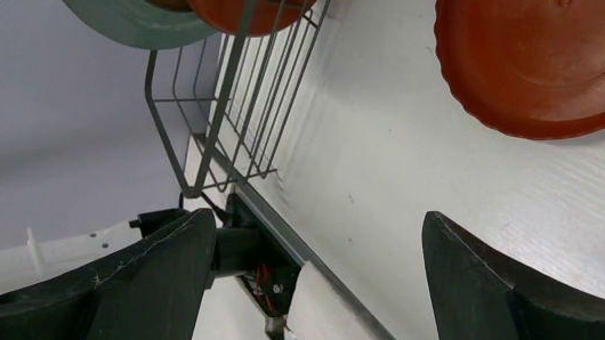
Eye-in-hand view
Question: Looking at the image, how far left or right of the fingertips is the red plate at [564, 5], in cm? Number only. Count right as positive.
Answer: 14.4

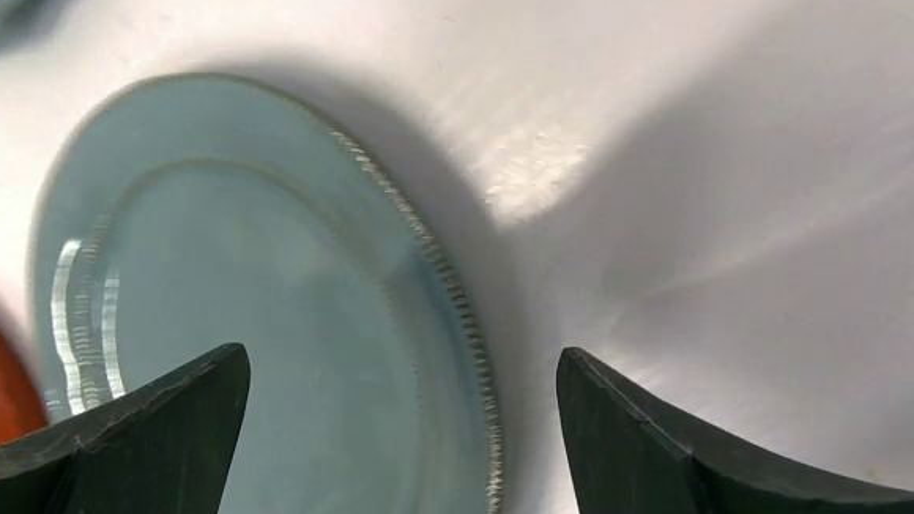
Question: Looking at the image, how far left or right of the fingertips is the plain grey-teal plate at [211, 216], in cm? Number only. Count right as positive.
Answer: -7.4

